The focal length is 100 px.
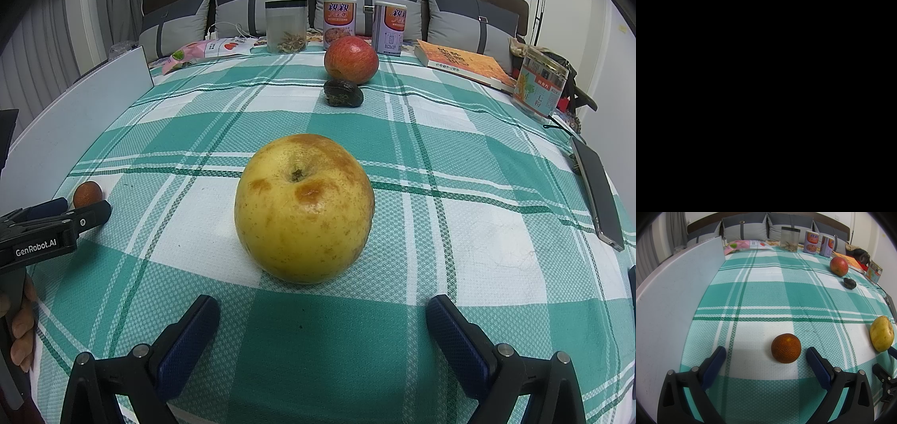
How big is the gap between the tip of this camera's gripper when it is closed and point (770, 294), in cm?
8.7

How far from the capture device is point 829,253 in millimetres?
347

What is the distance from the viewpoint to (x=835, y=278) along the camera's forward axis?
0.739 ft

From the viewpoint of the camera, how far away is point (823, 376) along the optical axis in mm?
66

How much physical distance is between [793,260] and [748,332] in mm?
283

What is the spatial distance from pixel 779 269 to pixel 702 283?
0.19 meters

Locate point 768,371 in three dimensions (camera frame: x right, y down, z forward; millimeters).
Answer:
(3, 55, 98)

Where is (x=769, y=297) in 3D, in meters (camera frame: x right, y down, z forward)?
(0.006, -0.038, 0.166)

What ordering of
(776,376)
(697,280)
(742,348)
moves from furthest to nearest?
(697,280) → (742,348) → (776,376)

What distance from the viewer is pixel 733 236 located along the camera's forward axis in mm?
825

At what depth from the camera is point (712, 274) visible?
0.679 feet

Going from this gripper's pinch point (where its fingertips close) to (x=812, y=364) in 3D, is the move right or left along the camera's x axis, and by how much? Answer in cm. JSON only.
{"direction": "right", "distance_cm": 4.9}

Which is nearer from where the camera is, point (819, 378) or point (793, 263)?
point (819, 378)

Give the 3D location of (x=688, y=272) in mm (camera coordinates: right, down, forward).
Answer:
(-126, -79, 116)

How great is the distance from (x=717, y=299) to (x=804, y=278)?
0.622 feet

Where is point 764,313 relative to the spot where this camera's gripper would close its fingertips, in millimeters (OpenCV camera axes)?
(-1, -44, 15)

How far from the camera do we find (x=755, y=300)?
0.16 meters

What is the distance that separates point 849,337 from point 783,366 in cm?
11.6

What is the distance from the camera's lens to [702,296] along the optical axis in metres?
0.17

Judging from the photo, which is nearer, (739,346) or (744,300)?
(739,346)

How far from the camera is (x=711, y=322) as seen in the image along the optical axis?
137 millimetres

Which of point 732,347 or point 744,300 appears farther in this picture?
point 744,300

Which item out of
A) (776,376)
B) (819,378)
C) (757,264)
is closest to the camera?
(819,378)

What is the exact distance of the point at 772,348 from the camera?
0.10 m

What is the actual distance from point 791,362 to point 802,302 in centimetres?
10.2

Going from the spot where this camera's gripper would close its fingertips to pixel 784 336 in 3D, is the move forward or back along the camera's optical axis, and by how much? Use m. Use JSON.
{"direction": "back", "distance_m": 0.033}

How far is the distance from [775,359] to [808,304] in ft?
0.35
